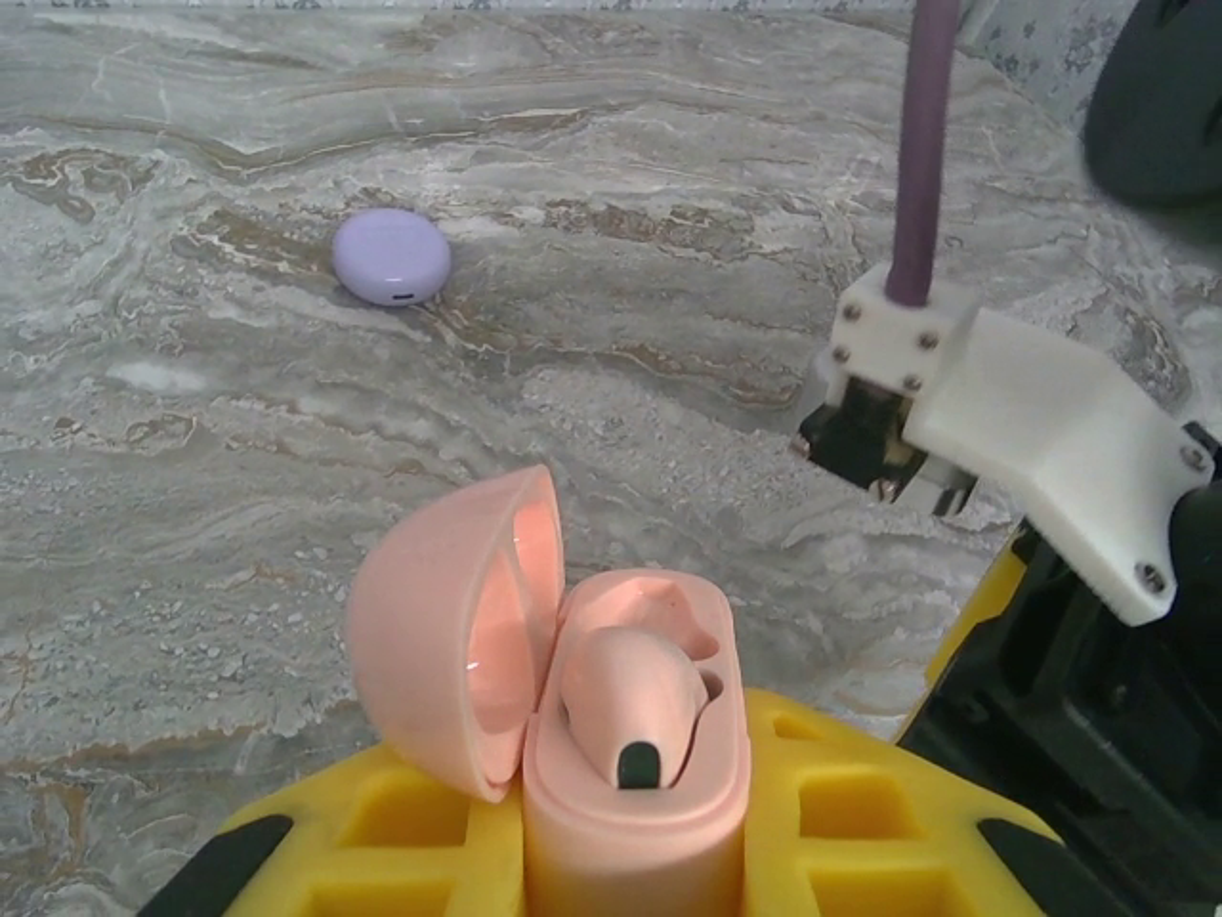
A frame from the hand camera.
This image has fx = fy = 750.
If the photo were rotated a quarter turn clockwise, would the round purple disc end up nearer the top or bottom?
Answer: top
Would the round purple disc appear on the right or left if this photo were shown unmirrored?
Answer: left
